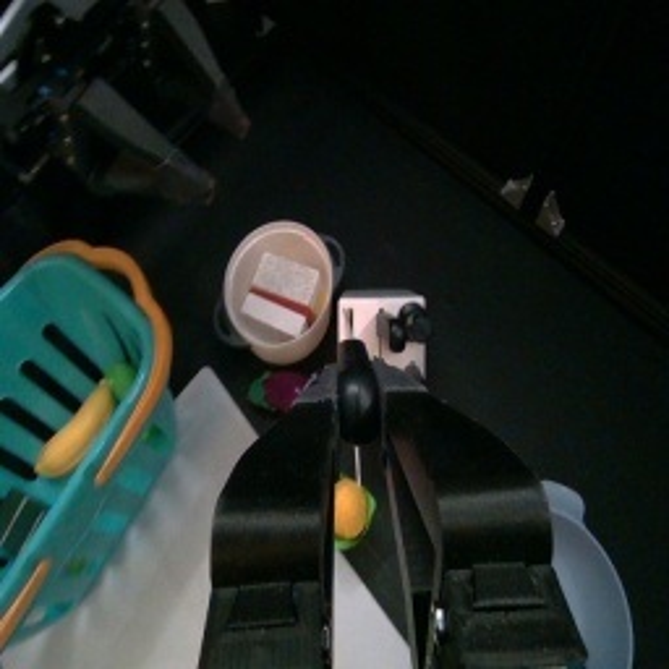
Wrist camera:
1. which one closer to camera, the point at (139, 589) or the point at (231, 71)?
The point at (139, 589)
2. which one closer to camera, the point at (129, 207) or the point at (134, 599)?
The point at (134, 599)
3. which one closer to camera, the point at (158, 584) or the point at (322, 354)?
The point at (158, 584)
4. What distance separates the point at (100, 594) from the camera (mm)?
379 mm
